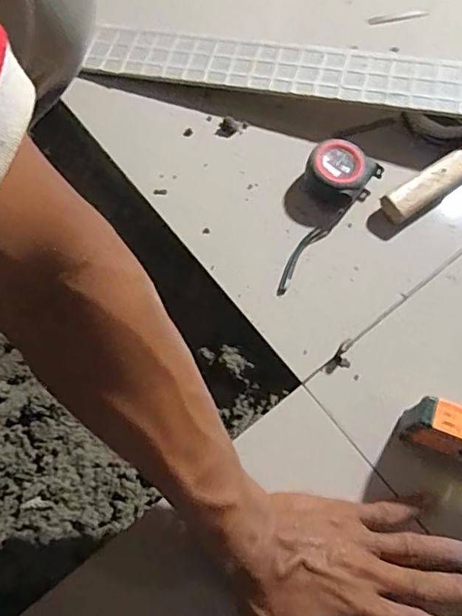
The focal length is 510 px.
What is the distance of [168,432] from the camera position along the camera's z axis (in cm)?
30.5

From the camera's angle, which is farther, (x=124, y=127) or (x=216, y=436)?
(x=124, y=127)

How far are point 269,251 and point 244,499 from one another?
0.236 meters

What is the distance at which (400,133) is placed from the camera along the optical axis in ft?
1.673

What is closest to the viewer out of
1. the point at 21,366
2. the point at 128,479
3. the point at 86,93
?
the point at 128,479

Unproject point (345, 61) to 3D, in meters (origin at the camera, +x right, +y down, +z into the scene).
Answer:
(0.126, -0.268, 0.534)

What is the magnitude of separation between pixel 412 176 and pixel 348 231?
0.301 ft

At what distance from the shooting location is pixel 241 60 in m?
0.553

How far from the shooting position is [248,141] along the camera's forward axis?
550mm

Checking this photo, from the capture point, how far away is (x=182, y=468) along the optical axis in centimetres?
31.3

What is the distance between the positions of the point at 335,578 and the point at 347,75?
0.467 meters

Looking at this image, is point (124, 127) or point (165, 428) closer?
point (165, 428)

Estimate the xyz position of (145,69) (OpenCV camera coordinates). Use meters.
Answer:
(-0.094, -0.268, 0.558)

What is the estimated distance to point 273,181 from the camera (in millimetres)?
522

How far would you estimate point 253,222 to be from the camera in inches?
20.03

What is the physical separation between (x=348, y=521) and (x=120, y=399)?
0.199m

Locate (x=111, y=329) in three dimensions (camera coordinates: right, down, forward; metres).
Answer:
(-0.062, 0.011, 0.270)

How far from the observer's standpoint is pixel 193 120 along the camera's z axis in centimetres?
55.9

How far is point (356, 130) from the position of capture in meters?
0.520

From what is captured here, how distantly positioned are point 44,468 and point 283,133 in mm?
410

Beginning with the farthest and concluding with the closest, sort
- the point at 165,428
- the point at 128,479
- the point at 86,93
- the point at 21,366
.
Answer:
the point at 86,93 → the point at 21,366 → the point at 128,479 → the point at 165,428

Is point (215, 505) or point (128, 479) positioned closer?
point (215, 505)

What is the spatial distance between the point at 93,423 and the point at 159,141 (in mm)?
344
